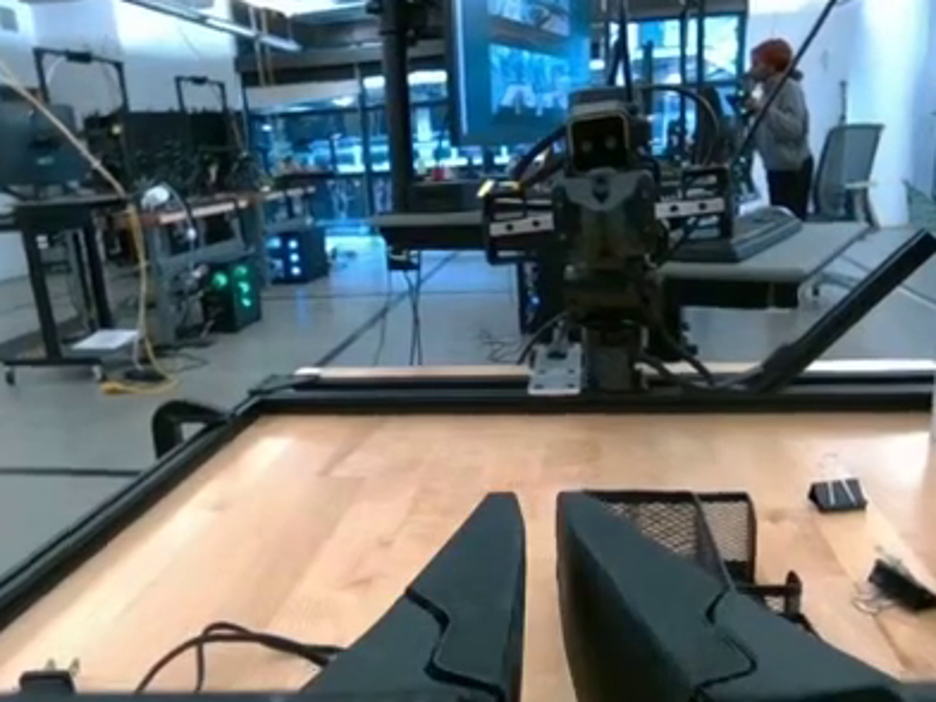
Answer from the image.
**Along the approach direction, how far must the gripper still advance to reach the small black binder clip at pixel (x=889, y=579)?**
27.7cm

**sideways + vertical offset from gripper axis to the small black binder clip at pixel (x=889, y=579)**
right 23.4cm / down 19.8cm

